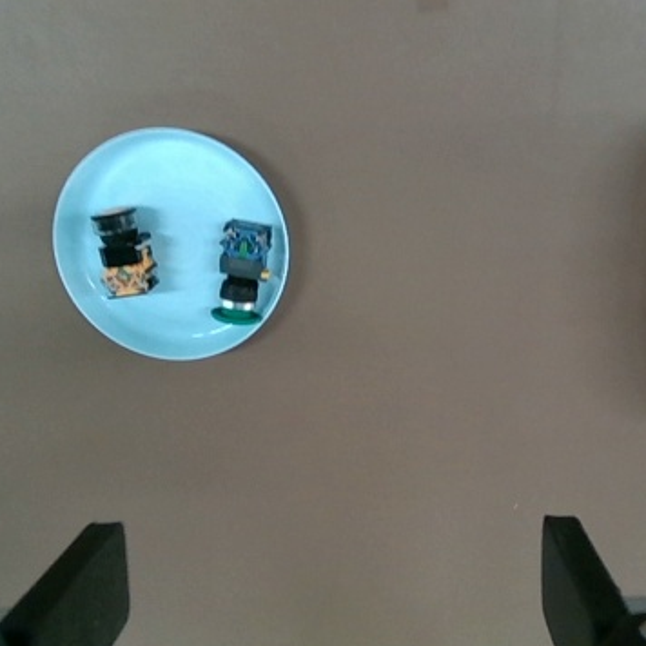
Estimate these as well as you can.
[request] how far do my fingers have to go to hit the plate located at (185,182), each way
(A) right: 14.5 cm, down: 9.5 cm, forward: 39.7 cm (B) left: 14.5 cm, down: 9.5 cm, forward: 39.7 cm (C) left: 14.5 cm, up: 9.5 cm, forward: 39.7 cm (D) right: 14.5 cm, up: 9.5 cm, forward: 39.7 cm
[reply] (C) left: 14.5 cm, up: 9.5 cm, forward: 39.7 cm
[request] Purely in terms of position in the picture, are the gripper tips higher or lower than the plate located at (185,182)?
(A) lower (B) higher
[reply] (A) lower
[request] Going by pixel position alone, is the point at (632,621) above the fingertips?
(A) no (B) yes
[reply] (A) no
